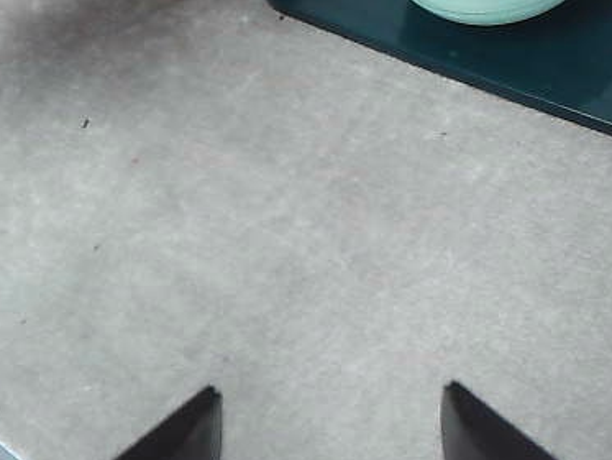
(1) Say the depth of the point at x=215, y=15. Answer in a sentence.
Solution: The camera is separated from the point at x=215, y=15 by 42 cm.
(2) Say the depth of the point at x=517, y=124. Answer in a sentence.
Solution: The camera is separated from the point at x=517, y=124 by 33 cm.
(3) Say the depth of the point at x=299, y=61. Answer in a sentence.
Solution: The camera is separated from the point at x=299, y=61 by 39 cm.
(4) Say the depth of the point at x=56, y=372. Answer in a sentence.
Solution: The camera is separated from the point at x=56, y=372 by 35 cm.
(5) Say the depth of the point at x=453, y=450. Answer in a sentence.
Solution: The camera is separated from the point at x=453, y=450 by 11 cm.
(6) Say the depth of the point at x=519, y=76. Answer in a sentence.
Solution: The camera is separated from the point at x=519, y=76 by 34 cm.
